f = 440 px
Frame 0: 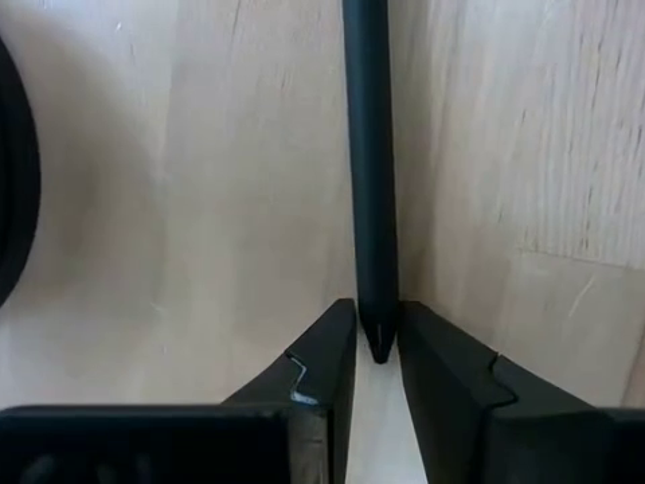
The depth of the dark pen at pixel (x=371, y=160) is 9.1 cm.
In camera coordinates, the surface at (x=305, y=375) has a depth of 6.6 cm.
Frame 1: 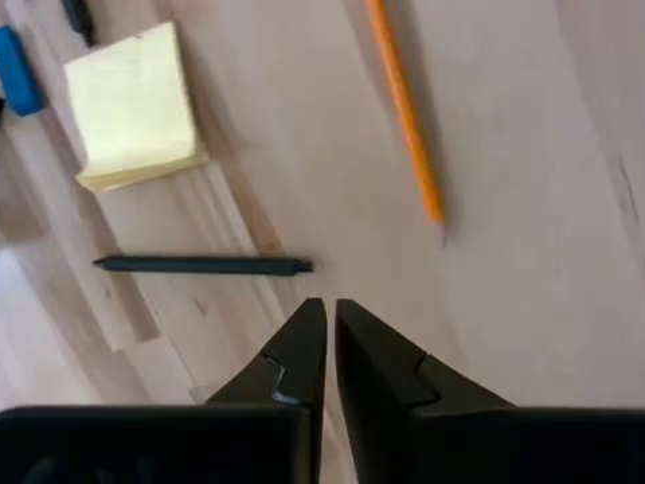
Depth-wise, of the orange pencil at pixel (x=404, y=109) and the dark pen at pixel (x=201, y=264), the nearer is the orange pencil.
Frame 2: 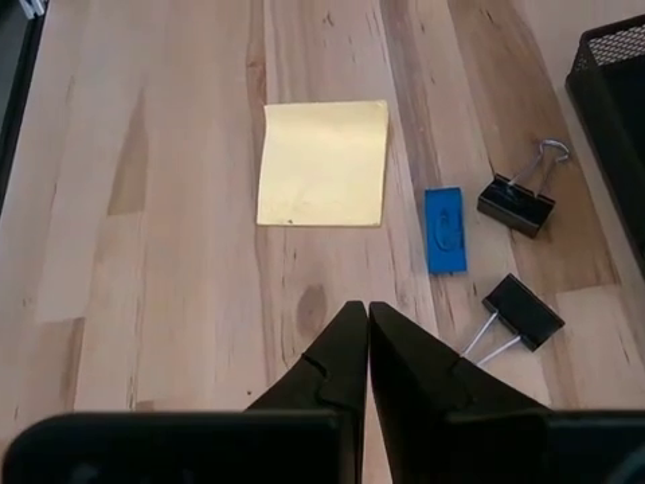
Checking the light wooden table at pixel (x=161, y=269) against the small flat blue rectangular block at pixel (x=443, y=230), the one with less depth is the small flat blue rectangular block.
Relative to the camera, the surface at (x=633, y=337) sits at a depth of 19.2 cm.
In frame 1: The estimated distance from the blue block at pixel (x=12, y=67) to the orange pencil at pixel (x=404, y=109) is 23.2 cm.
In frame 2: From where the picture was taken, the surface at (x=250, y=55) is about 32.7 cm away.
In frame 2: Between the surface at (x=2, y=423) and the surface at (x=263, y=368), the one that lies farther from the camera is the surface at (x=2, y=423).
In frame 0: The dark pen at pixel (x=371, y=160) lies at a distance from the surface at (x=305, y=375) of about 4.6 cm.
